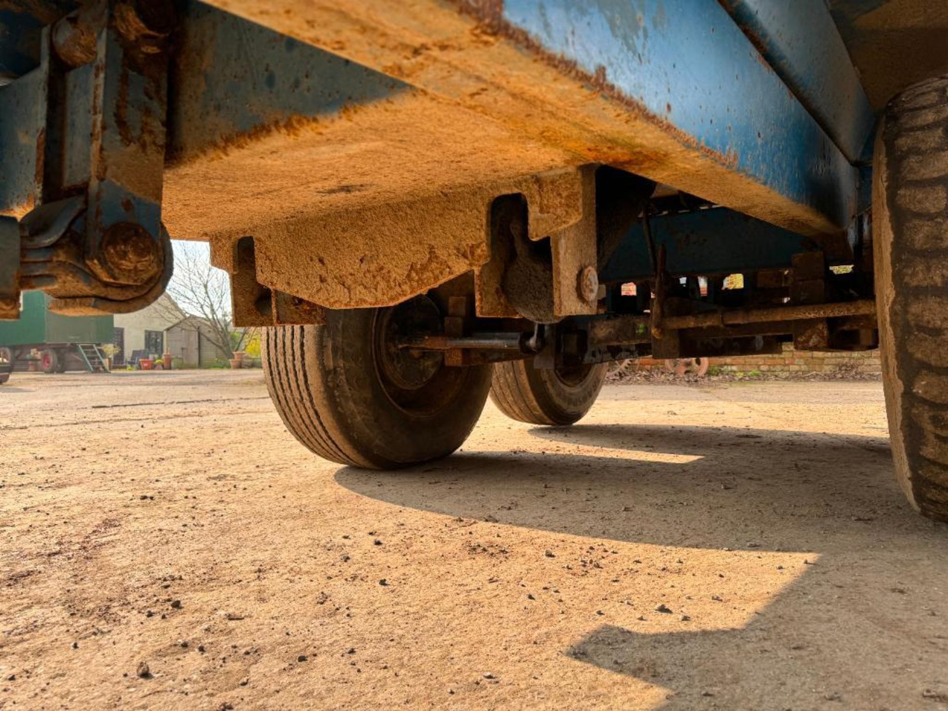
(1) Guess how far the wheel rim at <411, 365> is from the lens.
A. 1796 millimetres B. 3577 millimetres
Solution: B
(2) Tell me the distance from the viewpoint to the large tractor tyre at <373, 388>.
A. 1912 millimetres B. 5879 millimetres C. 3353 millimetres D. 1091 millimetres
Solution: C
